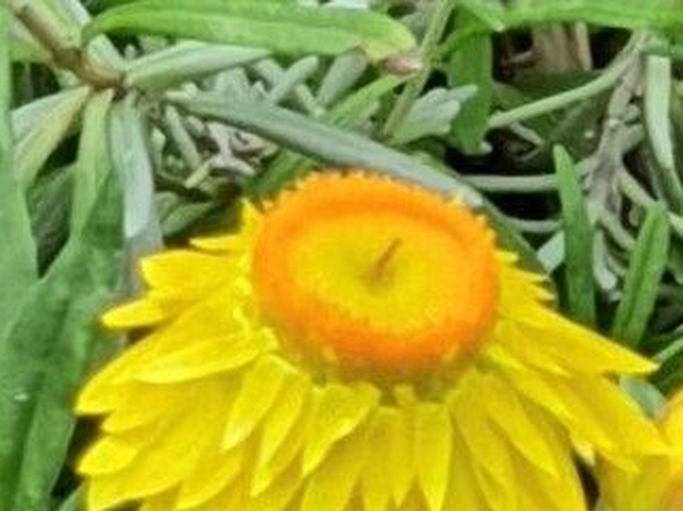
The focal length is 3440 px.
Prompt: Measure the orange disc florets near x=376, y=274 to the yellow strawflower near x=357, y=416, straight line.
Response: 14mm.

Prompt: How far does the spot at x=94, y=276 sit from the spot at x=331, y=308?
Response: 64mm.

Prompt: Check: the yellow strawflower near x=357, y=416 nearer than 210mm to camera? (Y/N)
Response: N.

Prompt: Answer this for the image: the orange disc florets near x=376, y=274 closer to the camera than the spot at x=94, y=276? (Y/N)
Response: Y.

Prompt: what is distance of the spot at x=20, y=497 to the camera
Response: 340mm.

